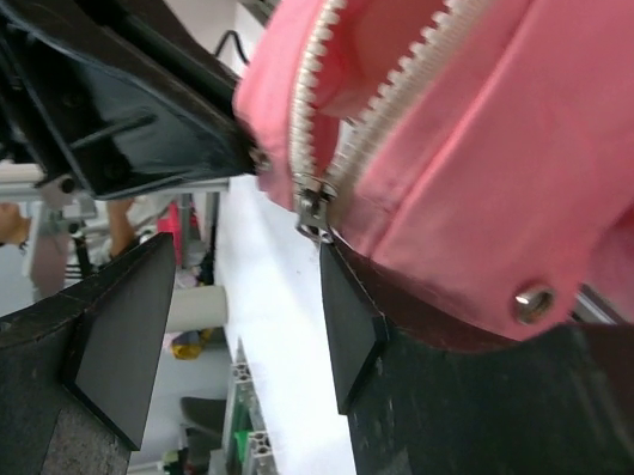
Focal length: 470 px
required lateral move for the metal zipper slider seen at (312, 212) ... Right
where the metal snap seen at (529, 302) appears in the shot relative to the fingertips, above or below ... Below
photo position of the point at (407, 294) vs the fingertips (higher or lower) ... Lower
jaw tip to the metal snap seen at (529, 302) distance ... 8.0 cm
